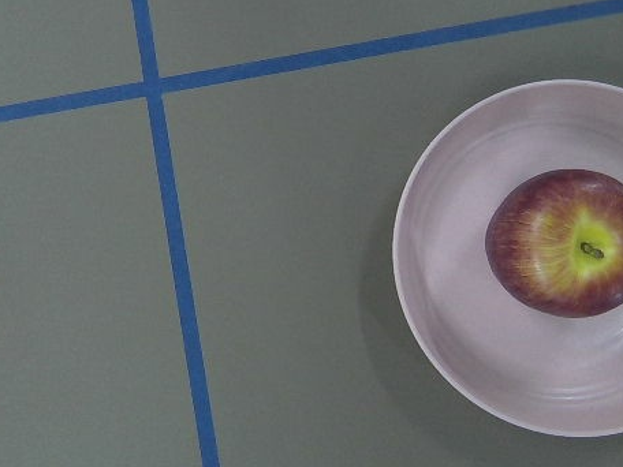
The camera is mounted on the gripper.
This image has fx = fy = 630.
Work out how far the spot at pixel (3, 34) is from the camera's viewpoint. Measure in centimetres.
I'd say 39.2 centimetres.

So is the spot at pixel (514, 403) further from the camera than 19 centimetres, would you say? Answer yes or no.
Yes

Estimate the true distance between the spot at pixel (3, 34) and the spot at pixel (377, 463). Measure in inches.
Around 14.0 inches, point to point.

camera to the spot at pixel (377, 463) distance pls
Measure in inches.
It's roughly 15.1 inches from the lens.

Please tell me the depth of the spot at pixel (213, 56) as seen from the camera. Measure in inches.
Looks like 15.5 inches.

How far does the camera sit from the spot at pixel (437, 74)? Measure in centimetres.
Estimated at 39.6 centimetres.

